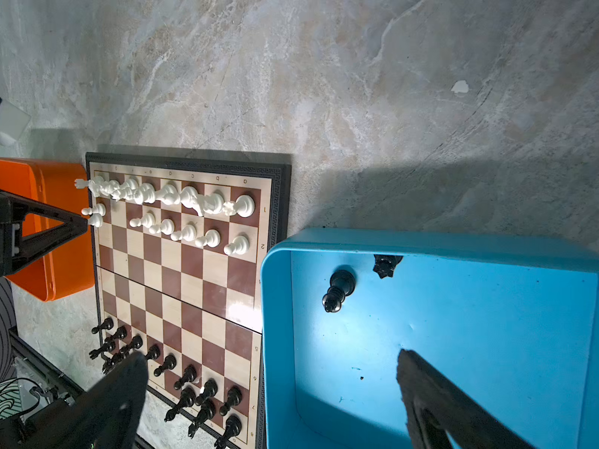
(1) Which way — right or left — should the gripper move to back off from the white chessmen at (239, 247)?
Solution: Right.
(2) To put the blue tray at (505, 307) where the white chessmen at (239, 247) is, should it go right or left in the photo?
Solution: Left.
(3) Which side should the gripper move toward to decrease its distance from the board at (181, 293)?
Solution: Left.
(4) The white chessmen at (239, 247) doesn't move. Which direction in the frame, up or down, does the black pawn at (186, 399) have to travel to reach it?
Solution: Up.
(5) From the blue tray at (505, 307), which vertical direction in the image leads to the black pawn at (186, 399)? Say up or down.
Solution: Down.
(6) Pick the blue tray at (505, 307) as your reference: is the black pawn at (186, 399) to the left or to the right in the frame?
Solution: Left.
